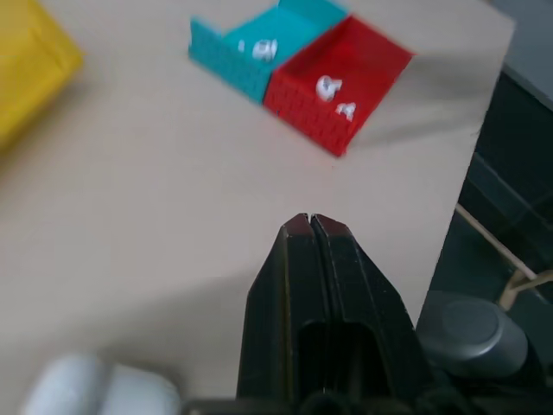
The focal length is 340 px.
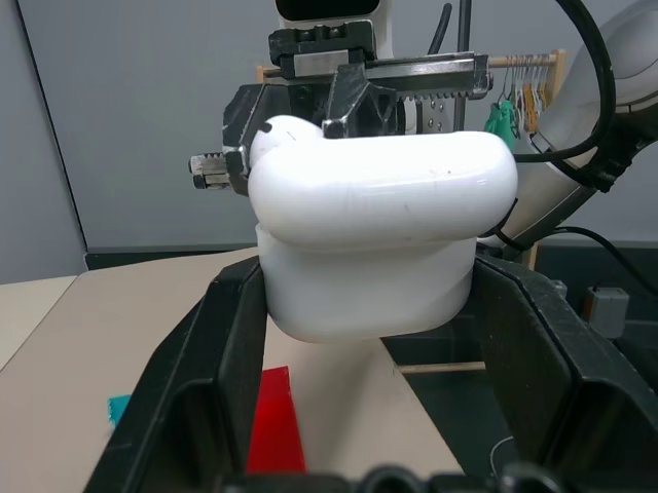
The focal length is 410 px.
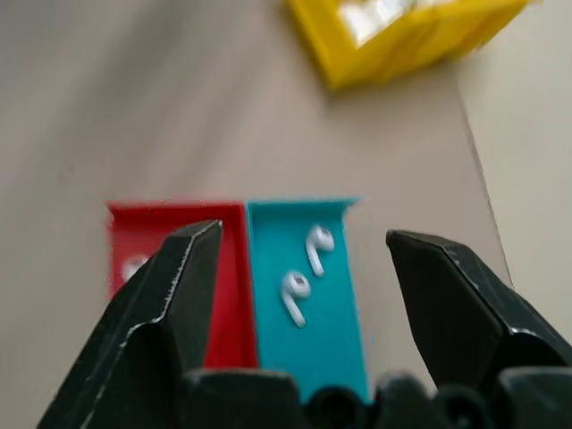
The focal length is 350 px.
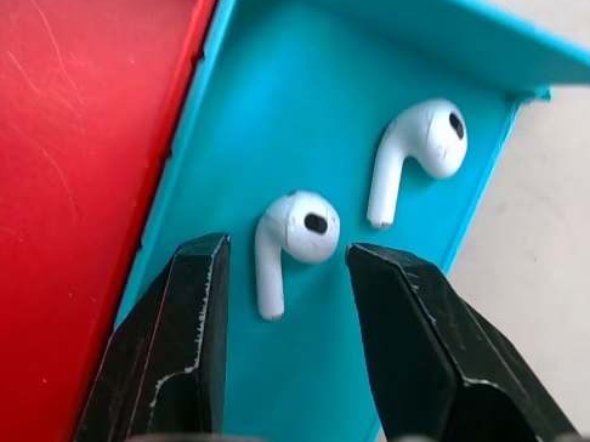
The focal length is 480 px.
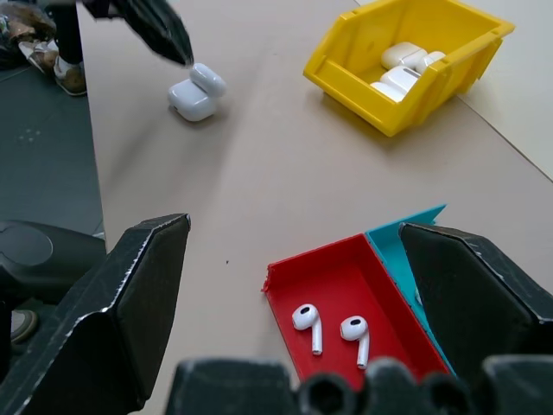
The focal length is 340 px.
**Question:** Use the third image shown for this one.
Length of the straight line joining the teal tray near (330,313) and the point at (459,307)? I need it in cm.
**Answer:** About 14.8 cm apart.

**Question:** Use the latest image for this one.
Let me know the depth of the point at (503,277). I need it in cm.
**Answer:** Approximately 6.5 cm.

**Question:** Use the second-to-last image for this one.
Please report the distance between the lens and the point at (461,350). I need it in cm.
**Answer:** About 6.6 cm from the camera.

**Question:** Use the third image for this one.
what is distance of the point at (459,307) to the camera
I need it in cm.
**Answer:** Depth: 6.9 cm.

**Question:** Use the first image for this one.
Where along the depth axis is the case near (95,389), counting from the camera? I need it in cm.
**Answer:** Estimated at 11.6 cm.

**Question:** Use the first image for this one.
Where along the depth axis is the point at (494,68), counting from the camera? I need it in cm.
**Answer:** 42.6 cm, roughly.

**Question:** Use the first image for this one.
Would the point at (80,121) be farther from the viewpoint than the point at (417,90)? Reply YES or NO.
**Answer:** NO

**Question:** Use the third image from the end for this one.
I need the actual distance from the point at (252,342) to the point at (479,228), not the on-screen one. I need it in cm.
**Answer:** Just about 20.1 cm.

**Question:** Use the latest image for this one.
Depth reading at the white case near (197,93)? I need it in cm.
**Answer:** 32.4 cm from the camera.

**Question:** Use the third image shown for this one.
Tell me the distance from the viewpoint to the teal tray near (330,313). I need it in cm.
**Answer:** Roughly 21.1 cm.

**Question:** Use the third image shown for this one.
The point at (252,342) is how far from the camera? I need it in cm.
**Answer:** Its depth is about 17.7 cm.

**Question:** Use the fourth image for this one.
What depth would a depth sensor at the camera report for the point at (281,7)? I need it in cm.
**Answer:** Somewhere near 9.8 cm.

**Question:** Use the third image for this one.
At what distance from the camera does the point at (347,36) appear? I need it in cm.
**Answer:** Roughly 23.6 cm from the viewpoint.

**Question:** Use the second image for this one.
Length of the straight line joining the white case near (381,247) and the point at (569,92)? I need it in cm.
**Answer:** That's roughly 28.1 cm.

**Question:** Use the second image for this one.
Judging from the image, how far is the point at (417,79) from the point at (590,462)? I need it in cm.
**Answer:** They're about 11.0 cm apart.

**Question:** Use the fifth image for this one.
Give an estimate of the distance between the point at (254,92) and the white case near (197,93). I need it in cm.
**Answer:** About 6.7 cm.

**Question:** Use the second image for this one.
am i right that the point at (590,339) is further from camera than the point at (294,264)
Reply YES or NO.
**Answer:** NO

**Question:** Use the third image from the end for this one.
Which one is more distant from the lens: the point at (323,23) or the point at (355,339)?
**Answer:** The point at (323,23) sits farther back.

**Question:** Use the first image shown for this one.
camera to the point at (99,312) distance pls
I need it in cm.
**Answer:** Roughly 14.7 cm from the viewpoint.

